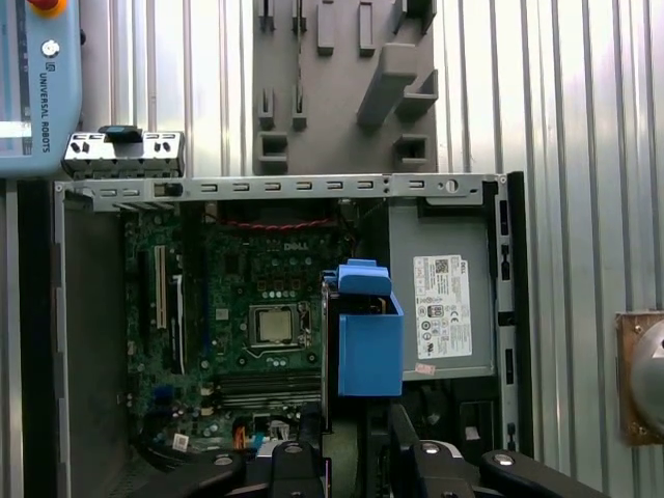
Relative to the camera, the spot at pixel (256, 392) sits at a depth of 43.2 cm.
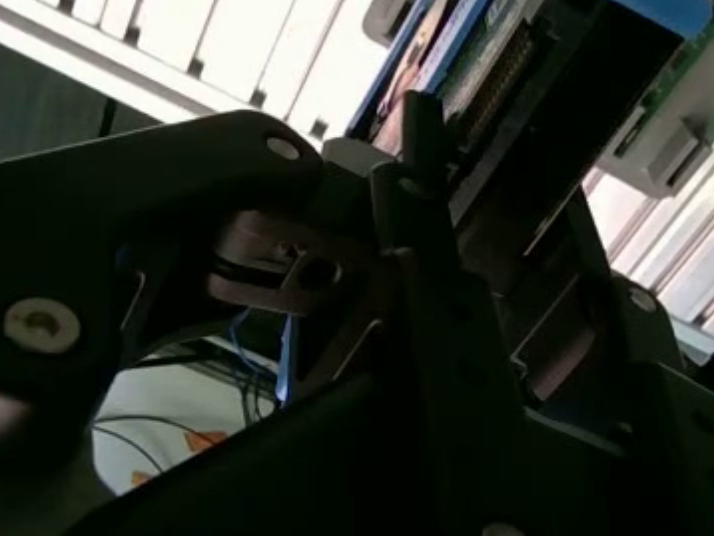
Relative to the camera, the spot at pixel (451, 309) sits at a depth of 9.5 cm.
